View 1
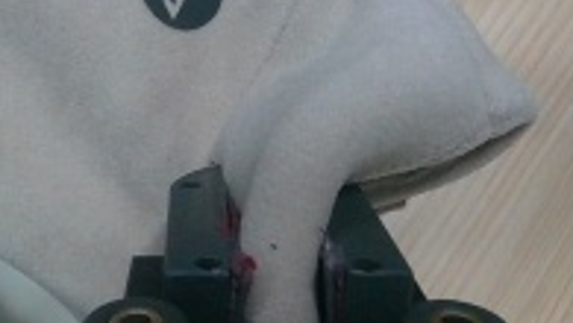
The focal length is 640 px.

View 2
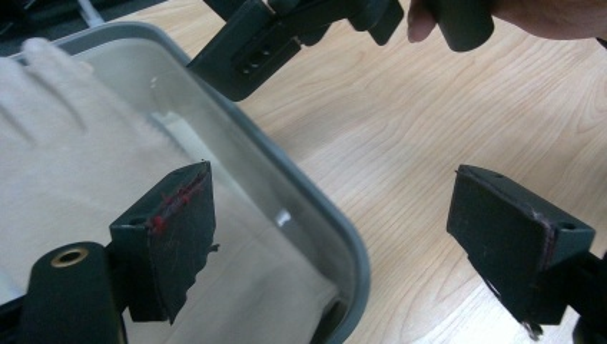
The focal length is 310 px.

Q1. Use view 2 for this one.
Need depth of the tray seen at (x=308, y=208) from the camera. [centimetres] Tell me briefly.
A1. About 16.5 cm from the camera.

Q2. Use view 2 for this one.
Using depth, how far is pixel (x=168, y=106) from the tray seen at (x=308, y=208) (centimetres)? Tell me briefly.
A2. Roughly 20.2 cm.

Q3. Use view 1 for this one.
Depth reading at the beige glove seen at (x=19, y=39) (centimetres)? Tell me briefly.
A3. Maybe 13.5 cm.

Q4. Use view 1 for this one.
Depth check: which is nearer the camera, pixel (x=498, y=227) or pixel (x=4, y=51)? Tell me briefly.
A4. Looks like pixel (x=4, y=51).

